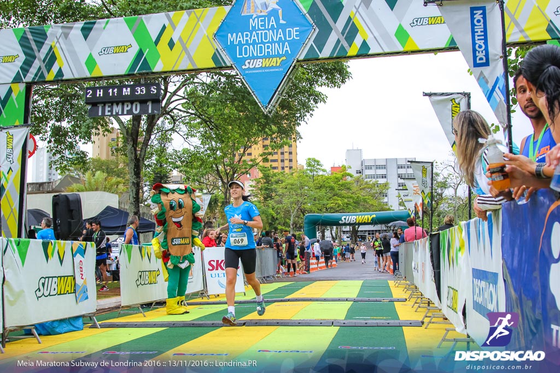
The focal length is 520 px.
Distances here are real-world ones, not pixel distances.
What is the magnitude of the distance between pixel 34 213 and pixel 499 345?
20849mm

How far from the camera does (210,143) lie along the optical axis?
65.9 feet

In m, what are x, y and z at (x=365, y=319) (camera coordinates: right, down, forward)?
(1.21, 1.89, 7.36)

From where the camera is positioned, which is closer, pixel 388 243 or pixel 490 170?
pixel 490 170

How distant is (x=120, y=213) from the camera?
81.1 ft

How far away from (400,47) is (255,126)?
725 cm

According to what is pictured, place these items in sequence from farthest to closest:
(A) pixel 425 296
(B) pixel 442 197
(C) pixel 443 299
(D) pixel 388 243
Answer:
1. (B) pixel 442 197
2. (D) pixel 388 243
3. (A) pixel 425 296
4. (C) pixel 443 299

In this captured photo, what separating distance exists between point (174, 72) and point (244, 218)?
3.44 m

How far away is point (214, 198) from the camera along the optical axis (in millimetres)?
46562

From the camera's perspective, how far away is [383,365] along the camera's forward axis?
171 inches

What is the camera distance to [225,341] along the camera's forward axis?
5766 millimetres

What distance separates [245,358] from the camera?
4.71m

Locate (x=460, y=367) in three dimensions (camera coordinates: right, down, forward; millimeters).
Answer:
(1394, 1401, 4008)

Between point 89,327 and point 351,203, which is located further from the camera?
point 351,203

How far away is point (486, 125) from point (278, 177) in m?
57.6

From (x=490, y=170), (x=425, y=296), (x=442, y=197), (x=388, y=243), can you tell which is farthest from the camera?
(x=442, y=197)

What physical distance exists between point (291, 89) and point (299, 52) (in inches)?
253

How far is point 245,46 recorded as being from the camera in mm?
8914

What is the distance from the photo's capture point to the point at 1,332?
226 inches

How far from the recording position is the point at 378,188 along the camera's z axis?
7869 centimetres

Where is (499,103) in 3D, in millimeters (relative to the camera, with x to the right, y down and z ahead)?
(2317, -879, 5496)

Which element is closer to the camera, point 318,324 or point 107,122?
point 318,324

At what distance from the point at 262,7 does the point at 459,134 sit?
19.2 ft
